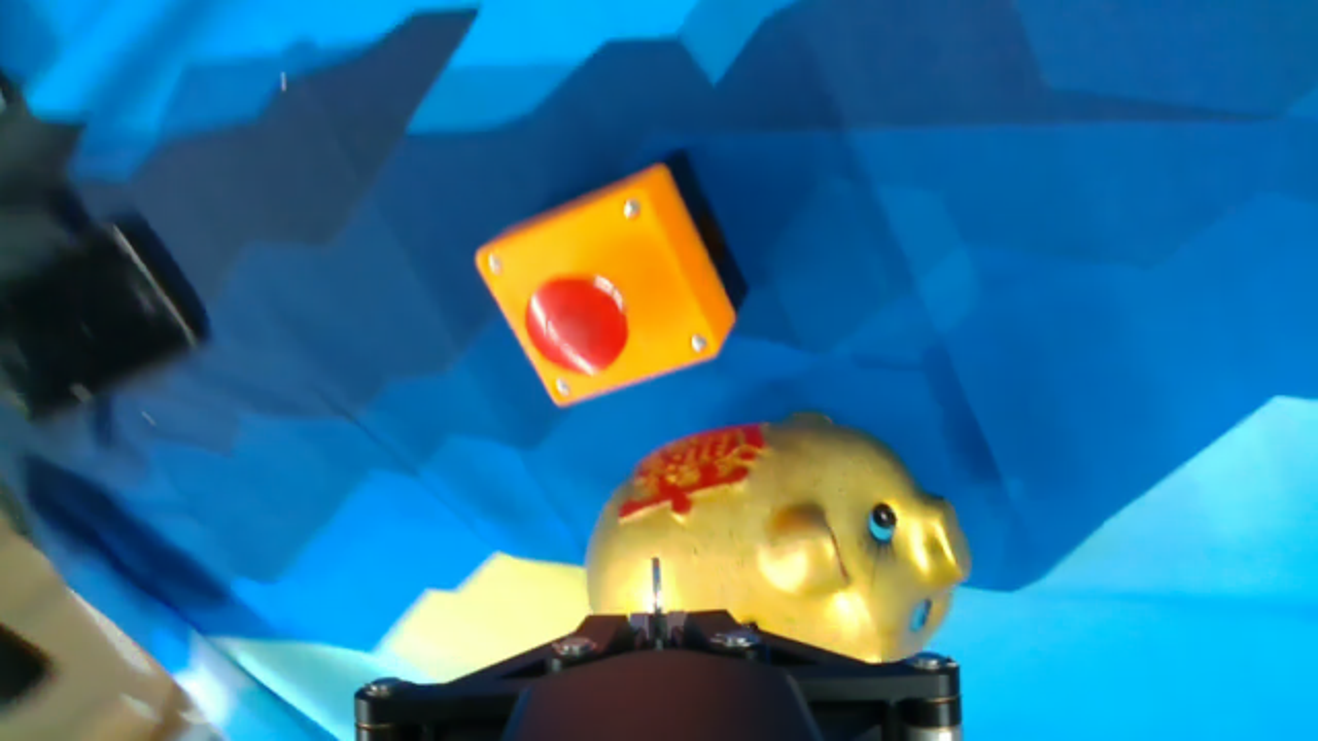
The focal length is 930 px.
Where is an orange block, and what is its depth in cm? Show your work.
Location: (602, 276)
Endpoints: (568, 204), (646, 377)
Size in pixels = √((646 - 568)² + (377 - 204)²) = 190 px
Actual size ≈ 7.4 cm
Depth = focal length × actual size / size in pixels = 930 × 7.4 / 190 = 36.2 cm
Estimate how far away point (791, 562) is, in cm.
34.2
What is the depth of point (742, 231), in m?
0.40
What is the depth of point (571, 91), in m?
0.39
